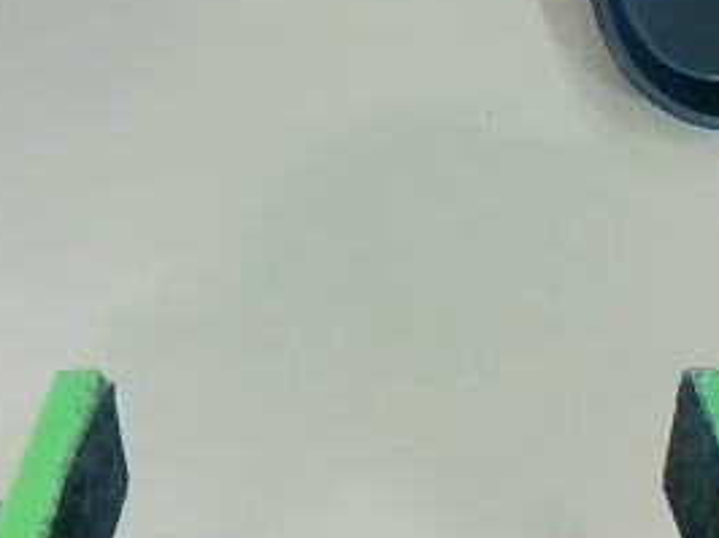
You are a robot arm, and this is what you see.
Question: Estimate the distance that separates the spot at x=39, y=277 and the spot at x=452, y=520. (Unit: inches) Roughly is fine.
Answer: roughly 8 inches

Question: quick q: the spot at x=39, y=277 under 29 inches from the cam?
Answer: Yes

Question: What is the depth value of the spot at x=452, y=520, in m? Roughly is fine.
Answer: Roughly 0.39 metres from the viewpoint.

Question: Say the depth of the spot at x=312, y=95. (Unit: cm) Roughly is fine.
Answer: Roughly 30 centimetres.

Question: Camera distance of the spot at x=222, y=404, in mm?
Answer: Close to 348 millimetres.

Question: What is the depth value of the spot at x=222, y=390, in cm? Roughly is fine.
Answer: Around 35 centimetres.

